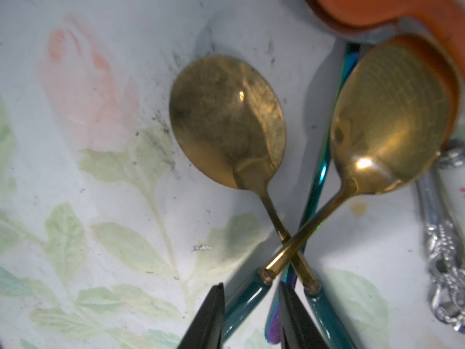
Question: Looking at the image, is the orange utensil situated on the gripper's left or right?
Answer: Right.

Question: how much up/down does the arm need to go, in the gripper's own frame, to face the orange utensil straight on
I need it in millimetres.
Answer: Up 98mm.

